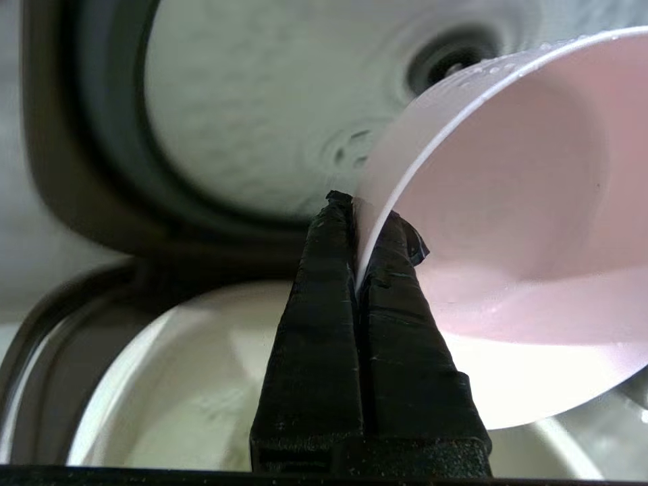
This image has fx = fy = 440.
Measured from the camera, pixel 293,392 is 75 mm away.
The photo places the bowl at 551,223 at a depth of 174 mm.
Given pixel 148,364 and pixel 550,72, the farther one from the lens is pixel 148,364.
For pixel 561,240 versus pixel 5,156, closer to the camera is pixel 561,240.
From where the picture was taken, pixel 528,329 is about 175 mm away.
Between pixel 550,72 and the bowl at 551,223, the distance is 61 mm.
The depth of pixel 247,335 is 248 mm.
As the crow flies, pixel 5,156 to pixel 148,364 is 193 mm.
